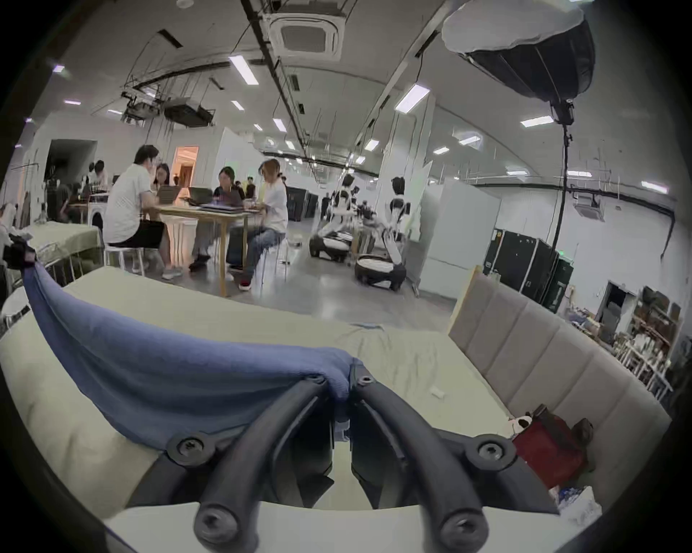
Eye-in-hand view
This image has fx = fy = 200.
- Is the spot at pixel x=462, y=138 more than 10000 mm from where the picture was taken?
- nope
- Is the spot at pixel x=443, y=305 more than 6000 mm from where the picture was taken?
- nope
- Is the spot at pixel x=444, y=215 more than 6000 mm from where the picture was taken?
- nope
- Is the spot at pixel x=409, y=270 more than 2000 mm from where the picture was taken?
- yep
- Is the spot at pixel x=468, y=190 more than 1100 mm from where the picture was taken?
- yep
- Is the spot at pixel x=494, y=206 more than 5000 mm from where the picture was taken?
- nope
